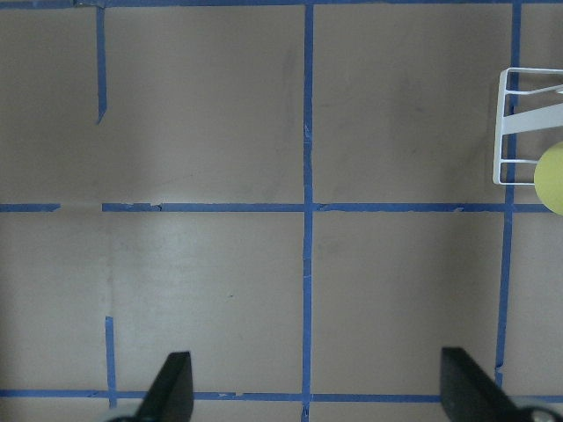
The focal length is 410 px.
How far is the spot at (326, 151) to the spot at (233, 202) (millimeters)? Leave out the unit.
127

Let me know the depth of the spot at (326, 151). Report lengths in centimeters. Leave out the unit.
48.7

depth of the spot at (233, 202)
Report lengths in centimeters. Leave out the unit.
49.5

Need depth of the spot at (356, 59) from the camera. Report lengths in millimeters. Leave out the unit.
476

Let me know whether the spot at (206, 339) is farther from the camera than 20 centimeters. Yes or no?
yes

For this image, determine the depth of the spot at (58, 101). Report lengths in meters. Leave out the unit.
0.488

